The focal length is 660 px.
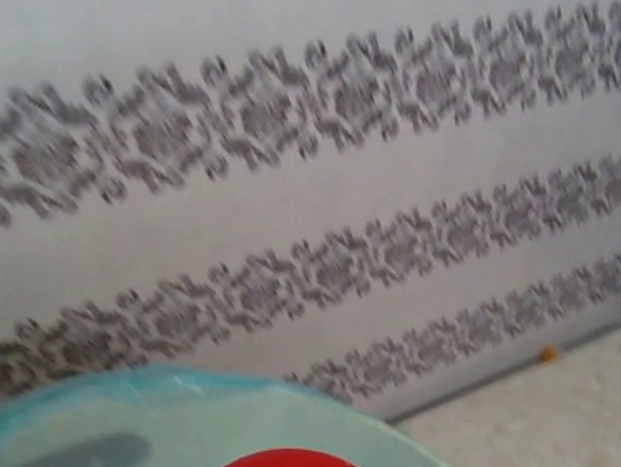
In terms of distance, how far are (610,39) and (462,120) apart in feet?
0.423

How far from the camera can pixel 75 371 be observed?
1.315 feet

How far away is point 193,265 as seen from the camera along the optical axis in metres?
0.403

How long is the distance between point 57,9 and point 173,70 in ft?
0.203

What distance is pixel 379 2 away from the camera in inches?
14.44

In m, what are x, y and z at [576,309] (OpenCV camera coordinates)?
(0.287, 0.083, 0.709)

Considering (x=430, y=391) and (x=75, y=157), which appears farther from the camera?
(x=430, y=391)

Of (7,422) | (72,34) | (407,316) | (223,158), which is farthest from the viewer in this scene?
(407,316)

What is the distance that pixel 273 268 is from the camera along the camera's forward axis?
440 mm

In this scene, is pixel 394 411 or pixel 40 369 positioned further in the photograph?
pixel 394 411

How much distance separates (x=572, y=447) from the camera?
60.7cm

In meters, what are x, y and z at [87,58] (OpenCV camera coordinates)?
(-0.103, -0.080, 0.302)

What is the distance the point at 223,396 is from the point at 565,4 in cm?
34.3

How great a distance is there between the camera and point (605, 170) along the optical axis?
578 millimetres

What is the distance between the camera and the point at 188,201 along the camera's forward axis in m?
0.375

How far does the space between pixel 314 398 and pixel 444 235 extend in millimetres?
284

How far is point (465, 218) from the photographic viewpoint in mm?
518

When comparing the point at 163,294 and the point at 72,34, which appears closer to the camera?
the point at 72,34

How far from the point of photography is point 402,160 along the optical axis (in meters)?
0.445

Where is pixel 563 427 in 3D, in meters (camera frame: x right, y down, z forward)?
(0.244, 0.188, 0.625)

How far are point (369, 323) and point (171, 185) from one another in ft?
0.761

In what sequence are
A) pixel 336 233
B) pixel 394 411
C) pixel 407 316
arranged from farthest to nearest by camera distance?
pixel 394 411
pixel 407 316
pixel 336 233

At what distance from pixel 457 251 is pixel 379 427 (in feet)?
1.020
